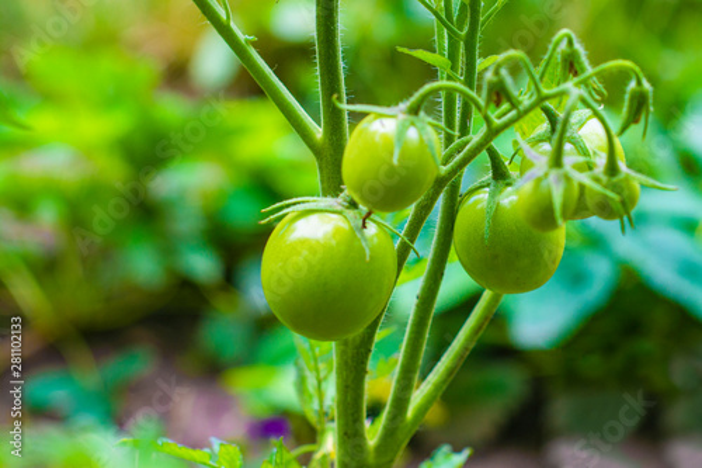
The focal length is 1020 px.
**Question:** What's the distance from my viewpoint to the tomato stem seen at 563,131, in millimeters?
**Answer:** 268 millimeters.

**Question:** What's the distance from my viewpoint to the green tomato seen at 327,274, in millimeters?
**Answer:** 299 millimeters.

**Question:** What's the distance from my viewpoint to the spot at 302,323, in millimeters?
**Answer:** 305 millimeters.

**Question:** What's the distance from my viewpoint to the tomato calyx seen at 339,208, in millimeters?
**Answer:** 306 millimeters.

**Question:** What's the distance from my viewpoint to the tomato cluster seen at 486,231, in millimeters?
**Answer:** 299 millimeters.

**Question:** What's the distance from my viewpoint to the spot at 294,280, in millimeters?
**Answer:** 302 millimeters.

